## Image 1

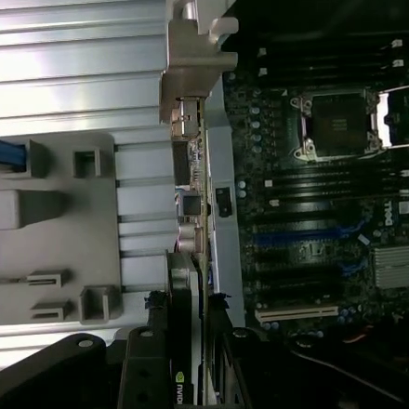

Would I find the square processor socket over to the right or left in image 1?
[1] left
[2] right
[2]

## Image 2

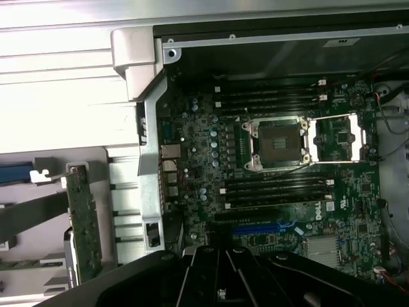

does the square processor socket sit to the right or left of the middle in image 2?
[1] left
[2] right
[2]

